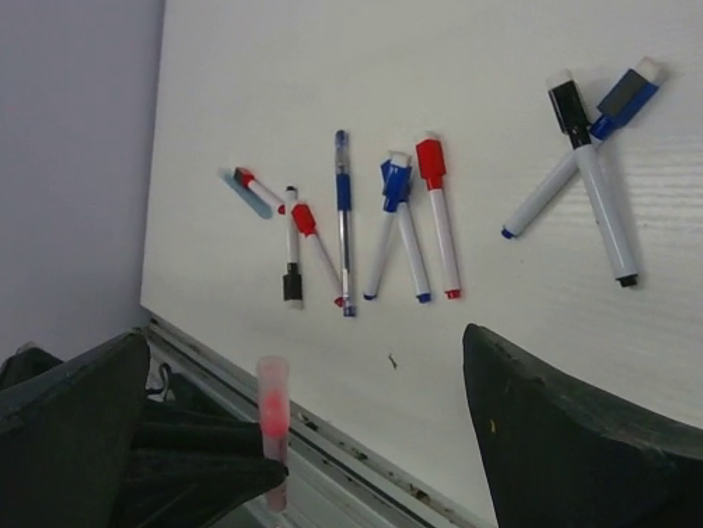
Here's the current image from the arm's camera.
depth of the point at x=217, y=356
I need it in cm. Just the number.
Answer:
62.9
Find the distance between the point at x=168, y=315 and the camera. I need it in cm. Just the number.
Answer:
75.7
Work out how far the point at x=349, y=139 is from the camera's viewpoint. I need it in cm. Just the number.
Answer:
44.2
What depth would a depth sensor at the camera report for the point at x=305, y=427, in cm? Just the number.
Answer:
48.0
How far does the point at x=168, y=315 sit from the point at x=573, y=320, in cm? Just the number.
Answer:
59.8
How much is the distance from the point at x=349, y=139 to the point at x=453, y=11, in cm? Just the number.
Answer:
12.4
